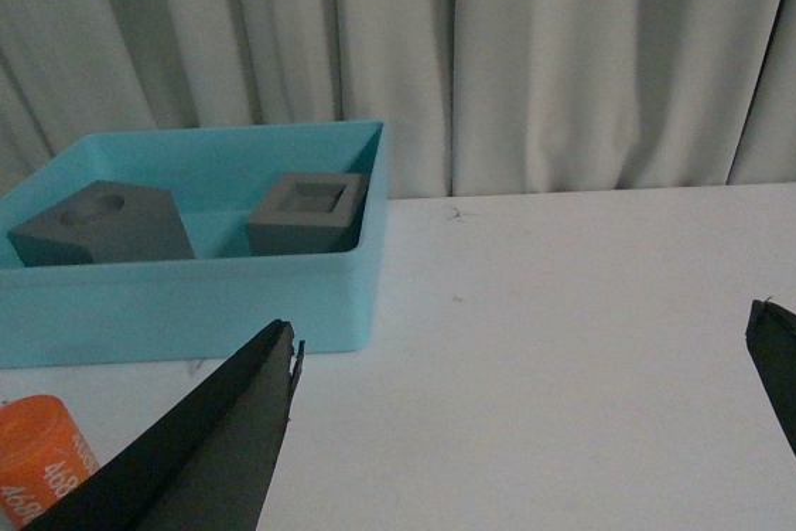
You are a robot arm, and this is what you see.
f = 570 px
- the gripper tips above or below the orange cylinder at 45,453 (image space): above
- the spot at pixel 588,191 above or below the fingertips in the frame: above
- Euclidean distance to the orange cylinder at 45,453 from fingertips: 31.0 centimetres
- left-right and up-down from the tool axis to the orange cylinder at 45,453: 22.0 centimetres left, 19.0 centimetres down
